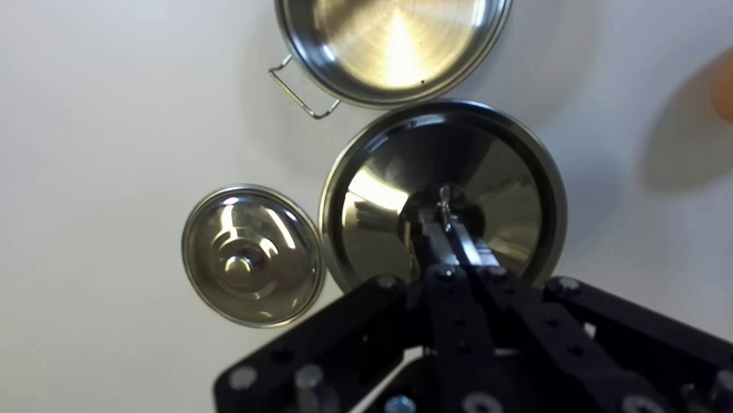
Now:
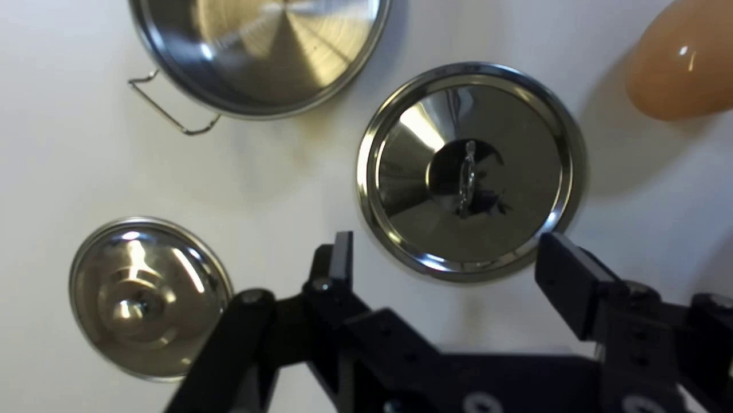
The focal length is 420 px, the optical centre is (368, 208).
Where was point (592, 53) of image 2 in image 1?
[677, 62]
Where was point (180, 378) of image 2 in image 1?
[272, 325]
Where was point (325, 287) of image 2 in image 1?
on the gripper
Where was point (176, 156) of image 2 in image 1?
[286, 133]
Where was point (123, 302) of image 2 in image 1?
[234, 257]
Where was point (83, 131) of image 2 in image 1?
[206, 107]
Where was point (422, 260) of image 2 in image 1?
hidden
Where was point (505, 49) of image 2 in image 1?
[596, 55]
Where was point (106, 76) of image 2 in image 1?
[230, 60]
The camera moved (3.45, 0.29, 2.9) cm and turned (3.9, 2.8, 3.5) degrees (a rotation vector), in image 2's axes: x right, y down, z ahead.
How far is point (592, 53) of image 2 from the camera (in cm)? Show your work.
Same point in image 1: (677, 62)
Lens distortion: small
Without the rotation = (677, 62) rotated by (-3.9, -2.8, -3.5) degrees = (632, 81)
Parallax in x = 632 - 592 = 40 px
Pixels from centre = 632 - 368 = 264 px
Depth = (focal length × move right - pixels from centre × move ahead) / parallax = (420 × 3.45 - 264 × 2.9) / 40 = (1449 - 765.6) / 40 = 683.4 / 40 = 17.1 cm
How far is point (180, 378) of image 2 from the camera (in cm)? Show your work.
Same point in image 1: (272, 325)
Lens distortion: small
Without the rotation = (272, 325) rotated by (-3.9, -2.8, -3.5) degrees = (256, 365)
Parallax in x = 256 - 180 = 76 px
Pixels from centre = 256 - 368 = -112 px
Depth = (focal length × move right - pixels from centre × move ahead) / parallax = (420 × 3.45 - (-112) × 2.9) / 76 = (1449 - (-324.8)) / 76 = 1773.8 / 76 = 23.3 cm
